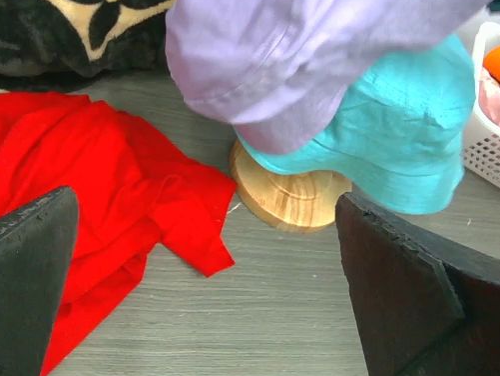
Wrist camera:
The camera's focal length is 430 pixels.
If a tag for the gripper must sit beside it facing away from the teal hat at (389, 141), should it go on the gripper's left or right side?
left
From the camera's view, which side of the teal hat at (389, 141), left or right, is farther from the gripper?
right
